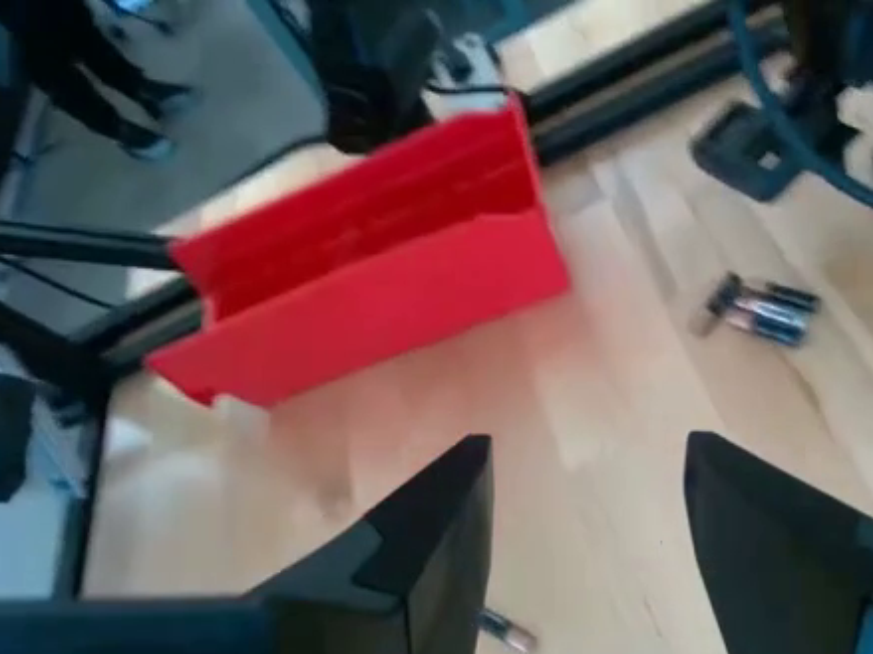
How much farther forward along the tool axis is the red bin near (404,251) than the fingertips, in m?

The red bin near (404,251) lies ahead of the gripper tips, along the gripper axis, by 0.276 meters.

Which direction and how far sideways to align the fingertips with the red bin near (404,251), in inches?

To line the gripper up with the red bin near (404,251), it needs to move 3.3 inches to the left.

